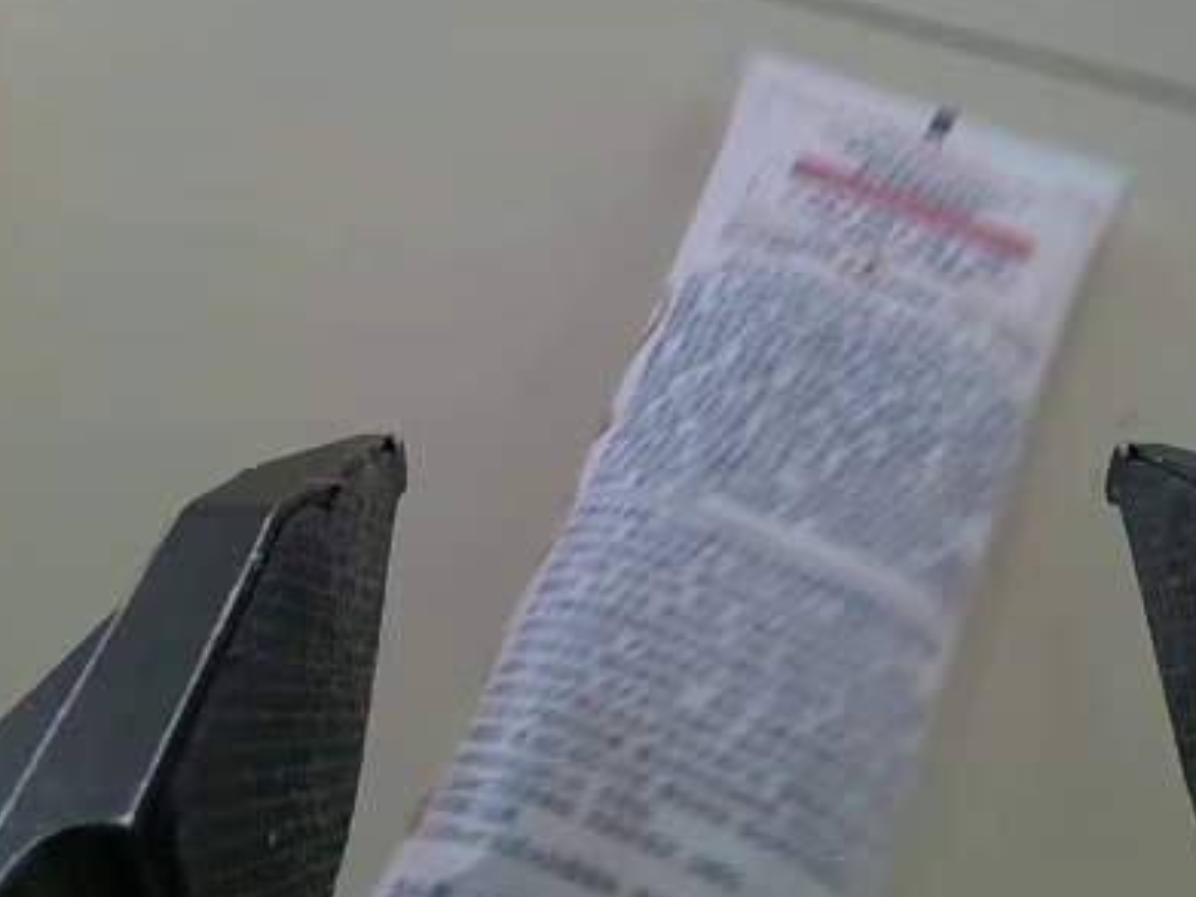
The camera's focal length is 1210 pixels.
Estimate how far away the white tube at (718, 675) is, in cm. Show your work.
Physical size ≈ 4.6 cm
Endpoints: (528, 592), (915, 762)
Apparent size = √((915 - 528)² + (762 - 592)²) = 423 px
Distance = focal length × physical size / apparent size = 1210 × 4.6 / 423 = 13.2 cm
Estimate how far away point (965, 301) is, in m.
0.164
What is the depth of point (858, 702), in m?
0.131
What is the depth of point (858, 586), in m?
0.139
